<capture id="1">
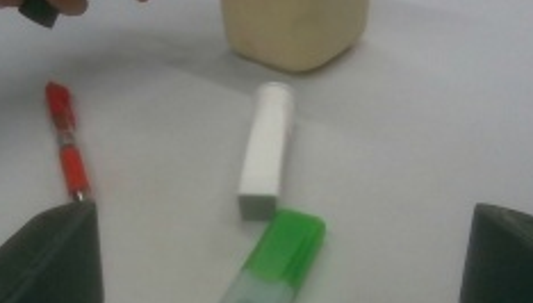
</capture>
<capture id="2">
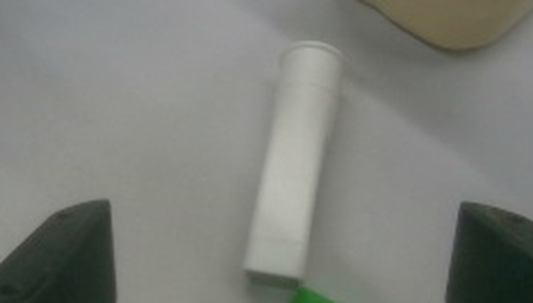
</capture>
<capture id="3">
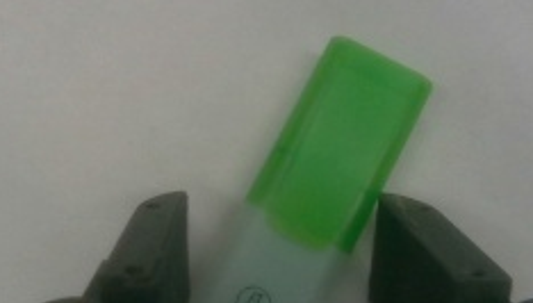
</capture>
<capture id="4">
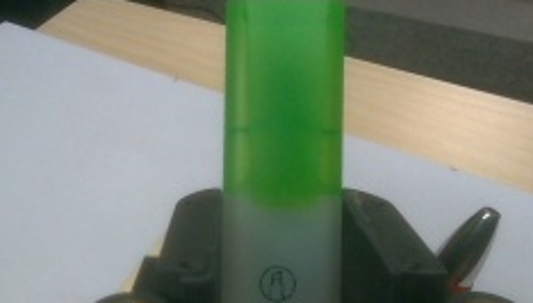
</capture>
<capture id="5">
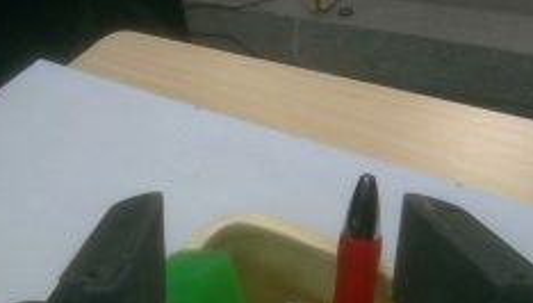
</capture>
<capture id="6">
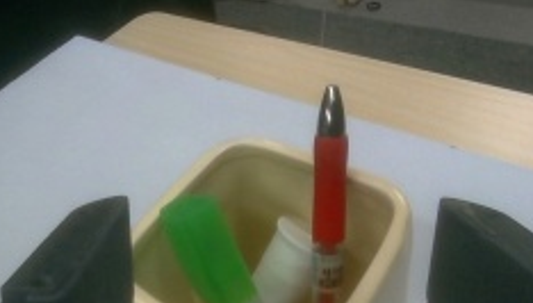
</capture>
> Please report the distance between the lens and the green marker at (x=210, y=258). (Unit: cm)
16.2 centimetres.
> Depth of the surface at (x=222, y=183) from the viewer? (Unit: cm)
20.1 centimetres.
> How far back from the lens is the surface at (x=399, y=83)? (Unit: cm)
42.8 centimetres.
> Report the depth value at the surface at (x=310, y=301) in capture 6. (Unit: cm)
19.0 centimetres.
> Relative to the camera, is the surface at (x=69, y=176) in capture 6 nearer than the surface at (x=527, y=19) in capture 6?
Yes.
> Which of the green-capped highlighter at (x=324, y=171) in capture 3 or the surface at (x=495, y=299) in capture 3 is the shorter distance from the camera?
The surface at (x=495, y=299) in capture 3.
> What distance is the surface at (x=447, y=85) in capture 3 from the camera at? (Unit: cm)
12.1 centimetres.
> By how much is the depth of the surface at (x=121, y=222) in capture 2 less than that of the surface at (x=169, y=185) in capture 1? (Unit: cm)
7.4 centimetres.
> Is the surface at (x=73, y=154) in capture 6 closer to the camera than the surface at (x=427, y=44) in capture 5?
Yes.
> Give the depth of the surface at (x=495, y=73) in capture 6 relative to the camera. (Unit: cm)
146.8 centimetres.
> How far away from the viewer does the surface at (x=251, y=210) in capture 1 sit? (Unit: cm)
23.2 centimetres.
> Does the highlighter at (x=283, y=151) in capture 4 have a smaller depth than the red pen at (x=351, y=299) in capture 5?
Yes.
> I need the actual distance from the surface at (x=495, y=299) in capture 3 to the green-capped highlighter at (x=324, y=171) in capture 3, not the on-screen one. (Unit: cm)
4.3 centimetres.
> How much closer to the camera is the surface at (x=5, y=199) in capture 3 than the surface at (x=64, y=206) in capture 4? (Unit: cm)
17.8 centimetres.
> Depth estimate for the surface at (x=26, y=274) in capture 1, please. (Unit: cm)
6.7 centimetres.
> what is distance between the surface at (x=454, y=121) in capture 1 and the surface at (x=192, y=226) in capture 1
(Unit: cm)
16.4 centimetres.
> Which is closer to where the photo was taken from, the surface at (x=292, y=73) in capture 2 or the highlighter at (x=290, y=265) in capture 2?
The highlighter at (x=290, y=265) in capture 2.
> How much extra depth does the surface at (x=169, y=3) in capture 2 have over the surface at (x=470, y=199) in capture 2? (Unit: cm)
5.8 centimetres.
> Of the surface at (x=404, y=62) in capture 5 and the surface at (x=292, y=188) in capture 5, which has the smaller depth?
The surface at (x=292, y=188) in capture 5.
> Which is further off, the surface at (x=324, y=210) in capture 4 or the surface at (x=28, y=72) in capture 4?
The surface at (x=28, y=72) in capture 4.
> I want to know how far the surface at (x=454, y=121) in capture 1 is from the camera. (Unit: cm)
29.5 centimetres.
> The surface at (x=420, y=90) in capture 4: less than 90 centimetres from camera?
Yes.
